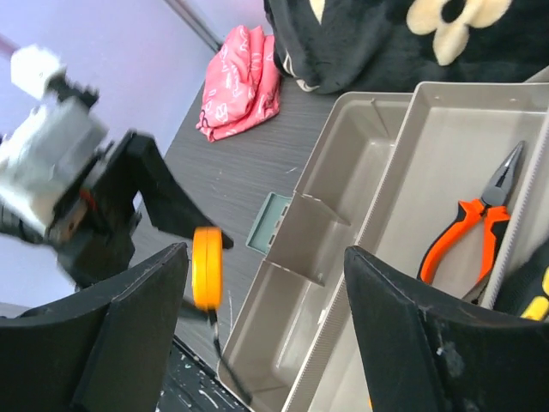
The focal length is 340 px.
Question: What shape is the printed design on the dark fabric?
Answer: A flower

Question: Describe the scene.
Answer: A gripper's two dark fingers reach in from the bottom over a grey, wood-look surface with an open beige toolbox holding orange-handled pliers. Behind it are a folded pinkish-red item and dark fabric with a flower print. On the left, a blurry black and white robotic device is near an upright orange object.

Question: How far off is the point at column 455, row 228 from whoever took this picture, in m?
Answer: 0.299 m

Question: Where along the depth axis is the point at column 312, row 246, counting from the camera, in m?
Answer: 0.510 m

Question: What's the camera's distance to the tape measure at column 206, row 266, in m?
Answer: 0.238 m

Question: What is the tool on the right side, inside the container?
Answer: A pair of pliers

